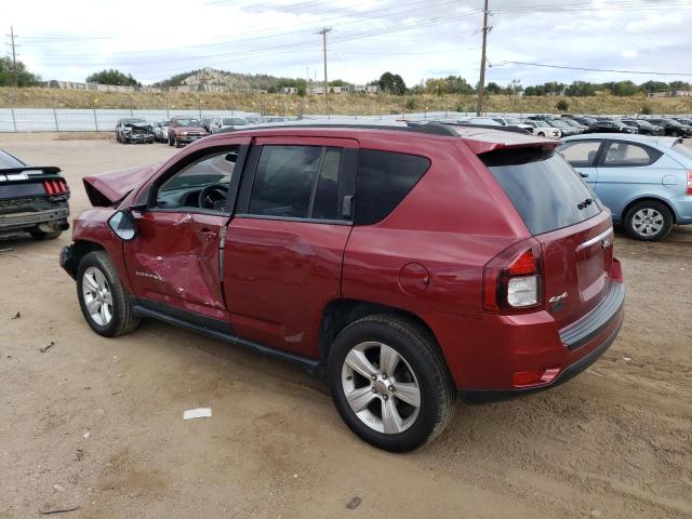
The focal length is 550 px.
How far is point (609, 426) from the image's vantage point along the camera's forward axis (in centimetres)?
336

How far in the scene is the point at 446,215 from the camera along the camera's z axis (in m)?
2.80

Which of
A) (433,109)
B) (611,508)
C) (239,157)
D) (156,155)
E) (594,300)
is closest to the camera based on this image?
(611,508)

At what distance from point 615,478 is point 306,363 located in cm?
182

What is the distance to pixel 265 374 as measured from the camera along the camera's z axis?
13.6 feet

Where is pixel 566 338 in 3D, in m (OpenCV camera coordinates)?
(1.13, 0.41, 2.81)

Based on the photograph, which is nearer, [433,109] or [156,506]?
[156,506]

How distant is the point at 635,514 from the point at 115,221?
13.3ft

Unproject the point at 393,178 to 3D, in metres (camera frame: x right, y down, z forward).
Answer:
(0.26, -0.44, 3.02)

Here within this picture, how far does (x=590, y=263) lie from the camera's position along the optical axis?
3102 mm

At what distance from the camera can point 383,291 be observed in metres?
2.90

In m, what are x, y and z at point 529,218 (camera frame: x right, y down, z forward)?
(0.93, -0.21, 2.79)

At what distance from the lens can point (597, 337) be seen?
3016mm

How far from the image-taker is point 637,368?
4102 mm

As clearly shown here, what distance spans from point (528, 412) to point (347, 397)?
122cm

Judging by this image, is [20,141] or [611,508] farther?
[20,141]

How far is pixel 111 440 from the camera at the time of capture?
10.9 feet

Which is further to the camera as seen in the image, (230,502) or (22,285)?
(22,285)

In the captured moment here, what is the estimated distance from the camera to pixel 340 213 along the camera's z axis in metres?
3.17

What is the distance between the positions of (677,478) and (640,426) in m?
0.50

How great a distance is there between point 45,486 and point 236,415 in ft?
3.65

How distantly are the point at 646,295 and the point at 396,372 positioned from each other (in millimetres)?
3946

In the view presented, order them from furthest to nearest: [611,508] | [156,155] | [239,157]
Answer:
1. [156,155]
2. [239,157]
3. [611,508]
